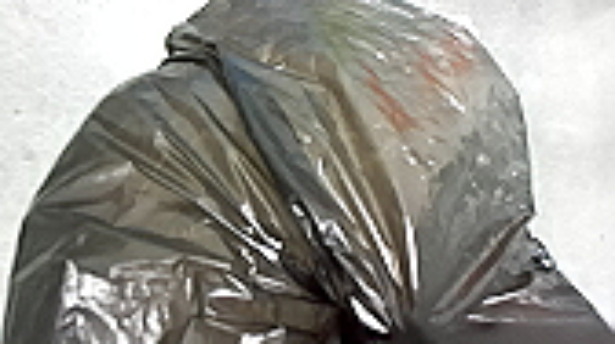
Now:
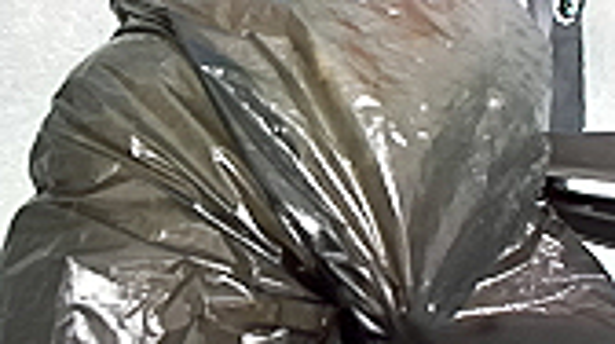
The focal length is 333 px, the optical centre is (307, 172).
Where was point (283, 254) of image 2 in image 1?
moved
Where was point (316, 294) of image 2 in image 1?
moved
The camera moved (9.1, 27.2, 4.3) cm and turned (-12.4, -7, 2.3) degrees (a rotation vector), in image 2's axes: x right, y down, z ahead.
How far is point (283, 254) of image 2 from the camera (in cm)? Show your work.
Same point in image 1: it moved, so can't triangulate
Estimated depth ≈ 12.3 cm
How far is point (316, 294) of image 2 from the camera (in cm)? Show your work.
Same point in image 1: it moved, so can't triangulate
Estimated depth ≈ 12.1 cm
